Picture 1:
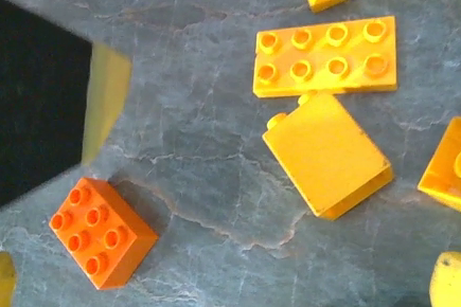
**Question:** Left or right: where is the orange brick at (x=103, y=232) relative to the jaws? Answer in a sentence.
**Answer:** The side of the gripper that the orange brick at (x=103, y=232) is on is the left.

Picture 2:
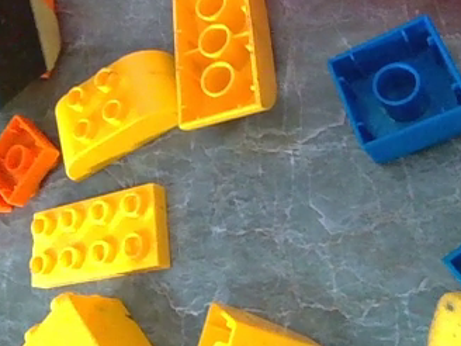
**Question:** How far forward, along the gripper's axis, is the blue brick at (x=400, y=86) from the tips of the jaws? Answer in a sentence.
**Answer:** The axial distance from the jaws to the blue brick at (x=400, y=86) is 8.5 cm.

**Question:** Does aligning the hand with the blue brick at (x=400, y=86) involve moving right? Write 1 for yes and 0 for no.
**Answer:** 1

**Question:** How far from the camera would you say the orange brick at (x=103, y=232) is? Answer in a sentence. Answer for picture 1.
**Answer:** The orange brick at (x=103, y=232) has a depth from the camera of 19.9 cm.

